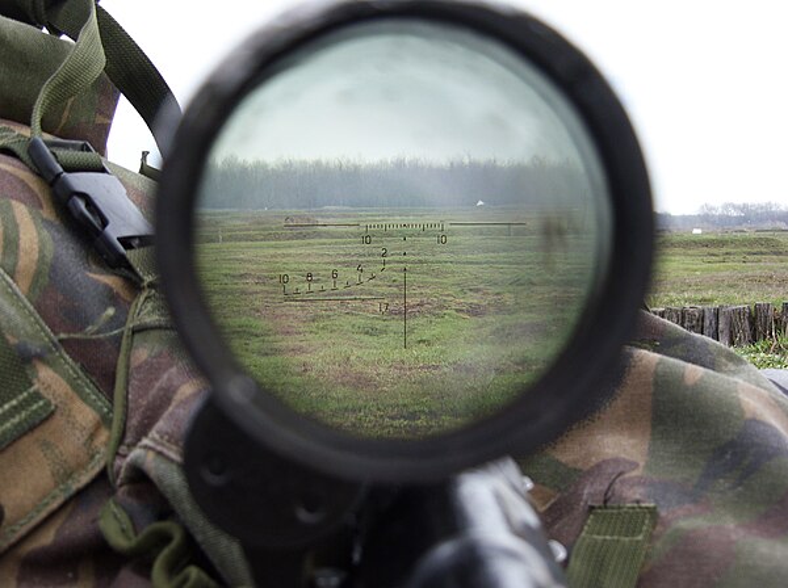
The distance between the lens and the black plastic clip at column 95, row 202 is 23.0 inches.
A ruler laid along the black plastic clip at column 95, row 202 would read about 2.4 inches.
